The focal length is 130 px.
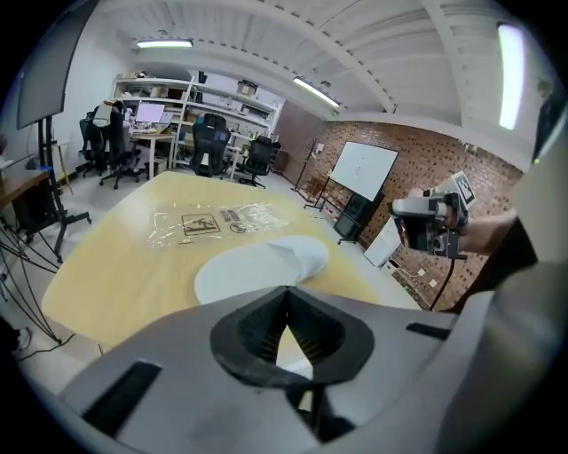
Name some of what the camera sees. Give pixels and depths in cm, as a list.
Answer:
- slippers (256,266): 22.4 cm

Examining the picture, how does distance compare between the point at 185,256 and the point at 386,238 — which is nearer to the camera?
the point at 185,256

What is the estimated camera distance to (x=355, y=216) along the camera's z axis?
2.184 m

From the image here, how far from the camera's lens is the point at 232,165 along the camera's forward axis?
2.545 meters

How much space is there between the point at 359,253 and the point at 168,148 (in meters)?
4.266

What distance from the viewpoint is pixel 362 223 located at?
211.2 cm

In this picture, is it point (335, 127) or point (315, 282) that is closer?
point (315, 282)

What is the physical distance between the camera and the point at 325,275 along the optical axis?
26.9 cm

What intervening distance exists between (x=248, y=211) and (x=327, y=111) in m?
4.479

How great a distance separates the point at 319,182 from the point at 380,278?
256.3cm

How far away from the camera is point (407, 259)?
5.310 ft

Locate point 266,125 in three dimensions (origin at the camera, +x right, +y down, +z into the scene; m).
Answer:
(-0.405, -2.122, 2.544)

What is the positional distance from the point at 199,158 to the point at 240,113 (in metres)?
1.620

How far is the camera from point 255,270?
0.216 metres

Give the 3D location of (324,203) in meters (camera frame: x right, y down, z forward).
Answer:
(0.917, -0.442, 3.054)

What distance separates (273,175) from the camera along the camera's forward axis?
4969mm

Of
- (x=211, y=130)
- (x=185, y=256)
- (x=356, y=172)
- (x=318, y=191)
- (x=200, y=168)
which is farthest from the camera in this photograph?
(x=318, y=191)

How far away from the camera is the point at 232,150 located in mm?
2558
